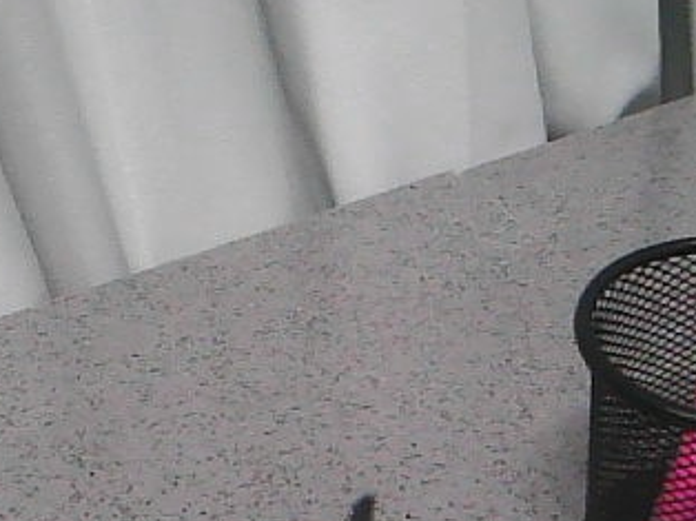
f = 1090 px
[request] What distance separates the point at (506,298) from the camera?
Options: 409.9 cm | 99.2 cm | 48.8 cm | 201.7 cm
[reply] 48.8 cm
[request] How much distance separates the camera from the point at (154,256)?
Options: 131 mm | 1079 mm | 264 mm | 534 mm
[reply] 534 mm
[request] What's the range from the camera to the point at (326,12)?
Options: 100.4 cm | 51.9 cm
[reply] 51.9 cm
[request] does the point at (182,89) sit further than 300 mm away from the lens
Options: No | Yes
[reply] Yes
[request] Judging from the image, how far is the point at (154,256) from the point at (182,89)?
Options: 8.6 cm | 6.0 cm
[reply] 8.6 cm
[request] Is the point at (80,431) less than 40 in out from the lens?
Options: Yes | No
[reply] Yes
